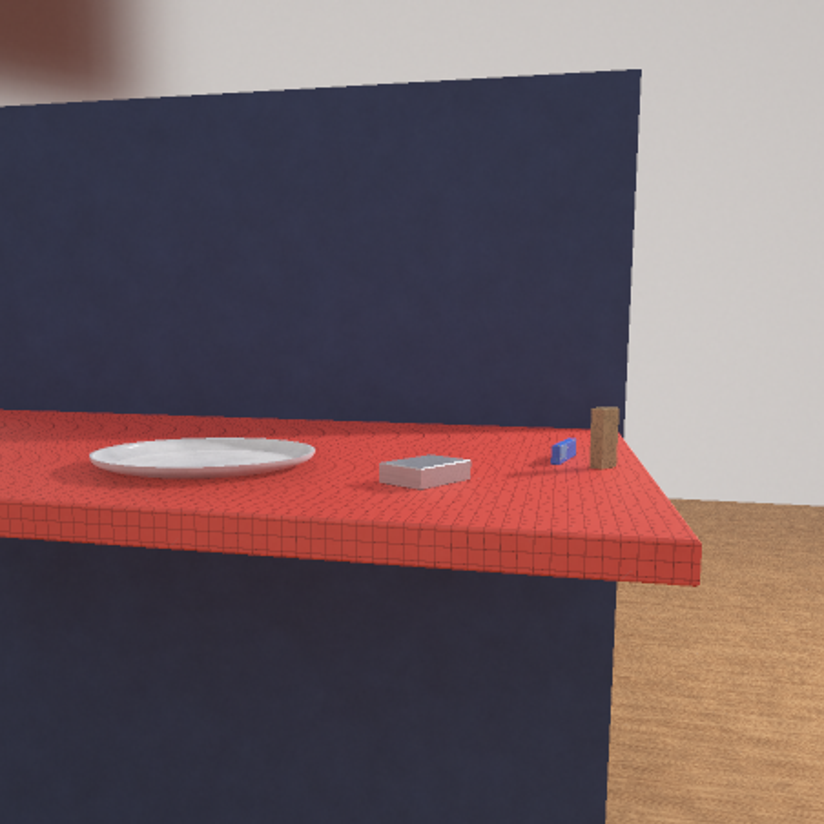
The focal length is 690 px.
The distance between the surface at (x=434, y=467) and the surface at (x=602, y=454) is 19.8 cm.
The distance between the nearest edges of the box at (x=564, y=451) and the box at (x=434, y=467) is 13.1 cm.
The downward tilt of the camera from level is 5 deg.
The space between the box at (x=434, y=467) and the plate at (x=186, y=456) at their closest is 8.8 cm.
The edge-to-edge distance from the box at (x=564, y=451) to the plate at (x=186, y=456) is 24.3 cm.
